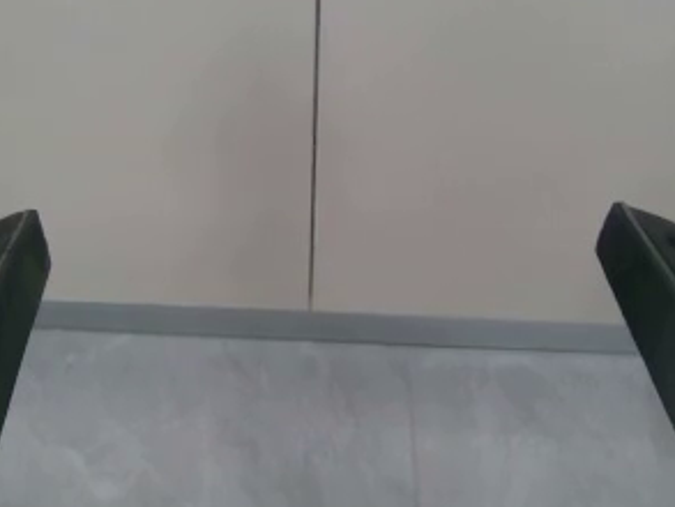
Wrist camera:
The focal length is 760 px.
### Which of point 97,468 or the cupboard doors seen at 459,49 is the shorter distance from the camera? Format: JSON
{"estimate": "cupboard doors seen at 459,49"}

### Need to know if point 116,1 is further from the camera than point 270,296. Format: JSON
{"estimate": false}

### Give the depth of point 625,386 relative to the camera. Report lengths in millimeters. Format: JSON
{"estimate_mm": 964}

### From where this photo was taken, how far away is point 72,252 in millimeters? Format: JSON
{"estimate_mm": 808}

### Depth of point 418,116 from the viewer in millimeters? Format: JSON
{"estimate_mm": 704}

